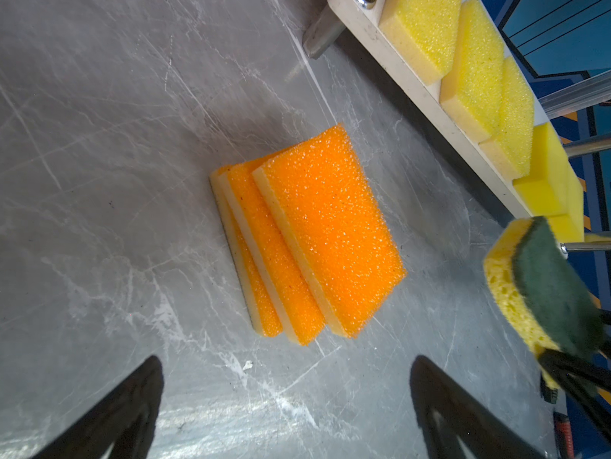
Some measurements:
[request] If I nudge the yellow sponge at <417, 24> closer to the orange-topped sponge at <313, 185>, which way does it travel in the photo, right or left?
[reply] left
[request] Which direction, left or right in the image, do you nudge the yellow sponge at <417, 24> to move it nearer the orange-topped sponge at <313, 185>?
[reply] left
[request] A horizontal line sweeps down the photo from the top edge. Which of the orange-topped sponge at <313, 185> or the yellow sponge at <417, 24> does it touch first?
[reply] the yellow sponge
